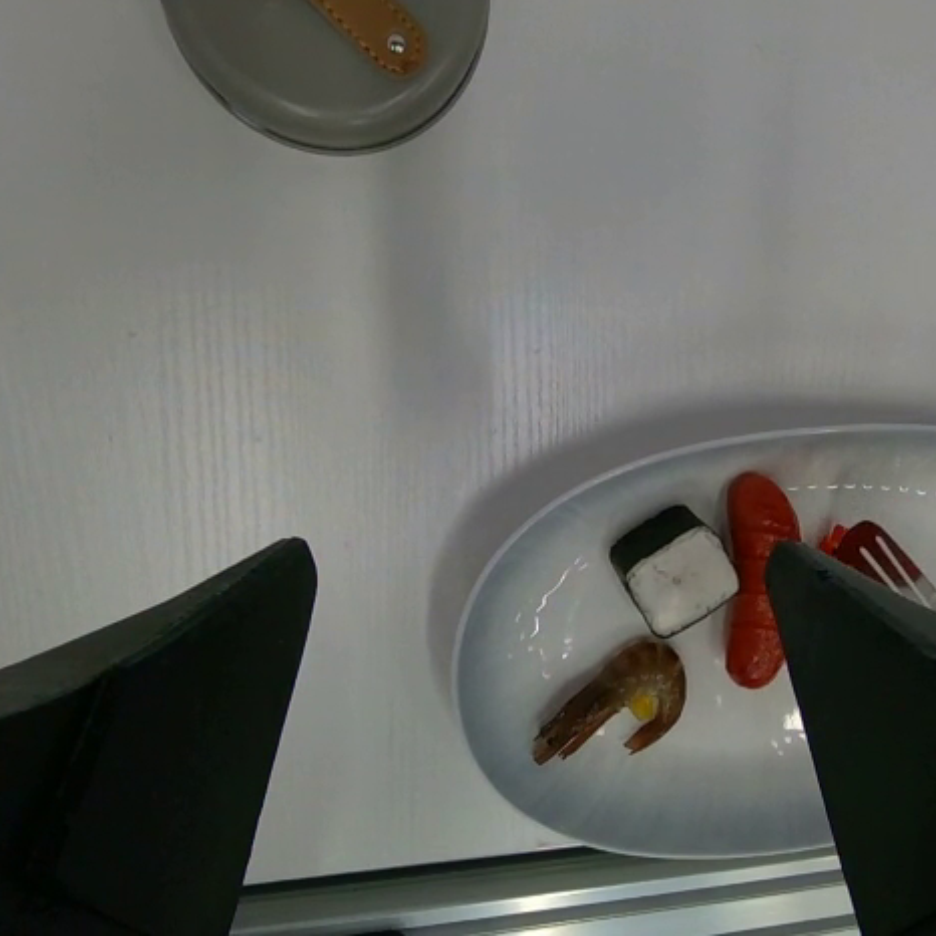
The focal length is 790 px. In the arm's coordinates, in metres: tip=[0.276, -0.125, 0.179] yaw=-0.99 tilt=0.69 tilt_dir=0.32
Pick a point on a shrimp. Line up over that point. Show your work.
Shrimp: at (643, 679)
Going straight down, the gripper lands at: (458, 425)
Offset right in the picture ≈ 0.077 m
Offset up in the picture ≈ -0.109 m
Picture right, in the arm's axes = (cos(yaw), sin(yaw)) = (cos(-0.99), sin(-0.99)) = (0.549, -0.836)
Picture up, in the arm's axes = (-sin(yaw), cos(yaw)) = (0.836, 0.549)
Move = offset right × picture right + offset up × picture up = 0.077 × (0.549, -0.836) + (-0.109) × (0.836, 0.549) = (-0.049, -0.124) m
New position = tip + move = (0.276, -0.125) + (-0.049, -0.124) = (0.227, -0.249) m
Length of the move = √((-0.049)² + (-0.124)²) = 0.133 m
Lined up already (within 0.02 m)? 0.133 ≥ 0.02, so no
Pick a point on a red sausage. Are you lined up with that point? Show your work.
Red sausage: at (760, 513)
Going straight down, the gripper lands at: (458, 425)
Offset right in the picture ≈ 0.121 m
Offset up in the picture ≈ -0.035 m
Picture right, in the arm's axes = (cos(yaw), sin(yaw)) = (cos(-0.99), sin(-0.99)) = (0.549, -0.836)
Picture up, in the arm's axes = (-sin(yaw), cos(yaw)) = (0.836, 0.549)
Move = offset right × picture right + offset up × picture up = 0.121 × (0.549, -0.836) + (-0.035) × (0.836, 0.549) = (0.037, -0.120) m
New position = tip + move = (0.276, -0.125) + (0.037, -0.120) = (0.313, -0.245) m
Length of the move = √(0.037² + (-0.120)²) = 0.126 m
Lined up (within 0.02 m)? 0.126 ≥ 0.02, so no
